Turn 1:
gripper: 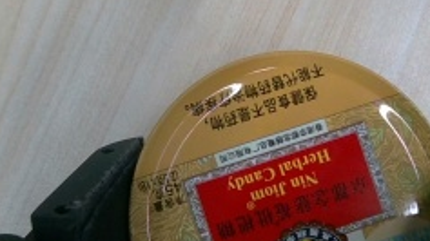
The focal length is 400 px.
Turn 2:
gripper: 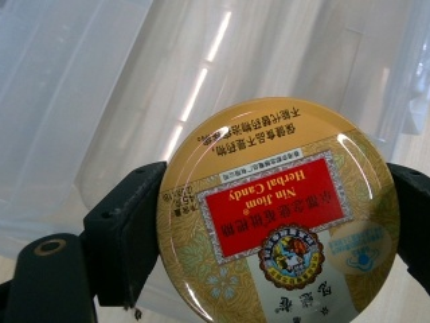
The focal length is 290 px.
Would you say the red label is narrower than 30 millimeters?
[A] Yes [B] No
A
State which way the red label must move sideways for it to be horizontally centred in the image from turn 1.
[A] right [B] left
B
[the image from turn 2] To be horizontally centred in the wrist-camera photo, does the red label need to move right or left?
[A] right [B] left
B
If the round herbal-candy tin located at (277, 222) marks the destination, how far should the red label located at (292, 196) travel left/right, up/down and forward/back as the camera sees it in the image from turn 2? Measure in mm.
left: 4 millimeters, down: 7 millimeters and back: 1 millimeter
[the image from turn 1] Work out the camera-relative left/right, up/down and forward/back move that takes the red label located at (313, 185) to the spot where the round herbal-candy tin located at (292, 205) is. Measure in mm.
left: 4 millimeters, down: 4 millimeters and back: 0 millimeters
